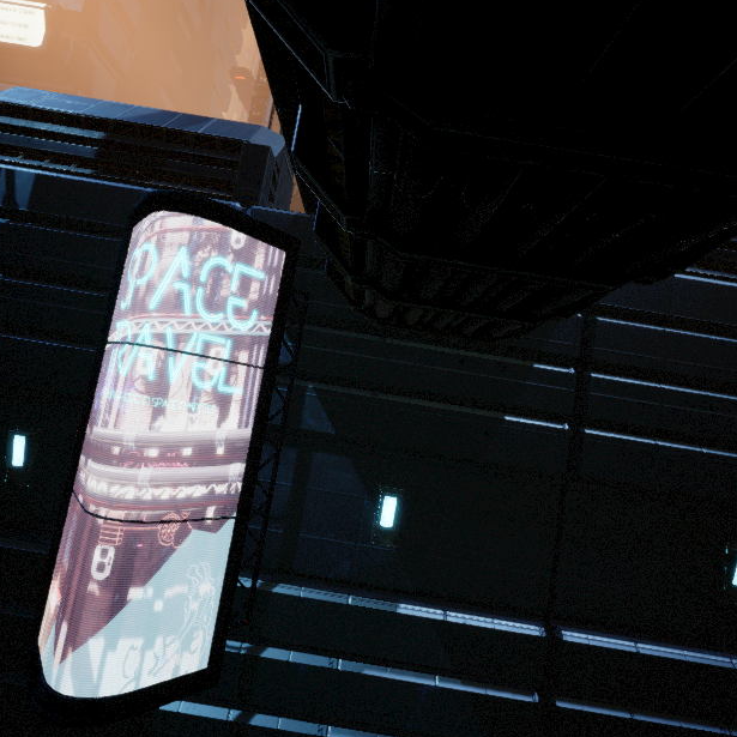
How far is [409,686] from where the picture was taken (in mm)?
5816

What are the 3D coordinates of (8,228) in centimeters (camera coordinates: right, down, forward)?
(-600, -234, 632)

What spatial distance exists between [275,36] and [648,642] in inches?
371

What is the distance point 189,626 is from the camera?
584 centimetres

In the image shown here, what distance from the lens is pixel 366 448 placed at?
633 cm

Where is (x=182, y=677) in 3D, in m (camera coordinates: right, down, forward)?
(-2.50, 4.15, 5.14)

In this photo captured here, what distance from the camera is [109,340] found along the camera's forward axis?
5.76m

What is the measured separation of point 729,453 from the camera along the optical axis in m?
6.28

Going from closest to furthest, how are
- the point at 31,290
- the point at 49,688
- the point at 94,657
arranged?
the point at 49,688 → the point at 94,657 → the point at 31,290

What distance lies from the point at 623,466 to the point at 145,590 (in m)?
7.72

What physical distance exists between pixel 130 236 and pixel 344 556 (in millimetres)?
6050

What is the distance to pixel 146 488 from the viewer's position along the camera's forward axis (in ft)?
20.3

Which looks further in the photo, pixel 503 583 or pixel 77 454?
pixel 503 583

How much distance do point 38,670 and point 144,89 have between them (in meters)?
31.5

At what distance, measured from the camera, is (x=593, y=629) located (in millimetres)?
6227

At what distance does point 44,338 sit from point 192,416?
2.73 m

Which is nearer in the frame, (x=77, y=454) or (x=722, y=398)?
(x=77, y=454)

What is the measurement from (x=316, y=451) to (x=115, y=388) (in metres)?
3.38

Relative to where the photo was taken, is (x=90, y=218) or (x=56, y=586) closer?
(x=56, y=586)

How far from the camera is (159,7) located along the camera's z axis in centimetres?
2498

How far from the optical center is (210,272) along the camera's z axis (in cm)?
633

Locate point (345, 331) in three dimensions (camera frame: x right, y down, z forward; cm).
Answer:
(-38, -62, 637)

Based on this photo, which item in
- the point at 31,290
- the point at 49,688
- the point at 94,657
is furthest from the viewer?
the point at 31,290
